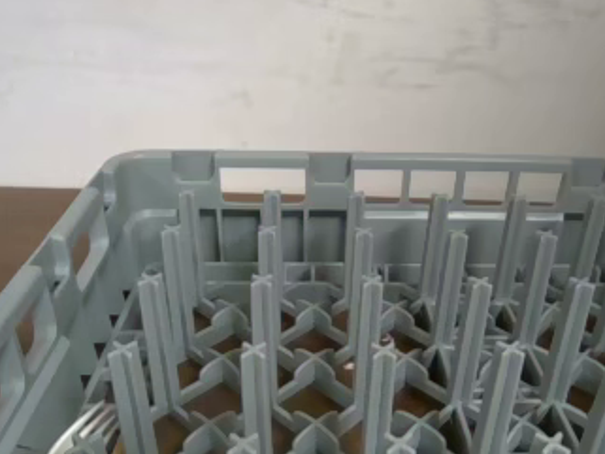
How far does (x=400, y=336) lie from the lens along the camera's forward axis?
0.403 metres

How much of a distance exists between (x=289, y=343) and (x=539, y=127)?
36.2 centimetres

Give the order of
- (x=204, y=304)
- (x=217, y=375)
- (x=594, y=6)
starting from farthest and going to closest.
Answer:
(x=594, y=6)
(x=204, y=304)
(x=217, y=375)

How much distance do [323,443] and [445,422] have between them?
6.9cm

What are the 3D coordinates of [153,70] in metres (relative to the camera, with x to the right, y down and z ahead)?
(-0.138, -0.145, 0.591)

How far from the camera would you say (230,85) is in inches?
23.39

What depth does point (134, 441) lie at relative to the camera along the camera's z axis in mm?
272

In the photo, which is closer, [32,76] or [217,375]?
[217,375]

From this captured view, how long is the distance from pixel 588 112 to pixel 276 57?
308 millimetres

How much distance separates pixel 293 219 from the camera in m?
0.455

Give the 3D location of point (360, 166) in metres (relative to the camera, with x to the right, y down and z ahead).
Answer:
(0.043, -0.043, 0.442)

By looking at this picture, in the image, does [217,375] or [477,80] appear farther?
[477,80]

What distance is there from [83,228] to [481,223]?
26.9 cm

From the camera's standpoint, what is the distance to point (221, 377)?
0.369m

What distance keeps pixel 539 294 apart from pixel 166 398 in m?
0.230

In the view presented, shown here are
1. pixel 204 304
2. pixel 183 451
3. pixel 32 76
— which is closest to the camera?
pixel 183 451

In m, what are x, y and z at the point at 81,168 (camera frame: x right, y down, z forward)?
(-0.221, -0.058, 0.636)

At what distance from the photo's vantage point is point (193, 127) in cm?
61.3

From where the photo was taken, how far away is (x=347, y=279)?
1.421ft

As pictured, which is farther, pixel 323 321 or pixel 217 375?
pixel 323 321

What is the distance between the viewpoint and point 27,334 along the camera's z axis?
0.309 meters

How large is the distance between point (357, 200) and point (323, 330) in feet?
0.319

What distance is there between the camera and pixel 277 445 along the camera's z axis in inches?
12.38
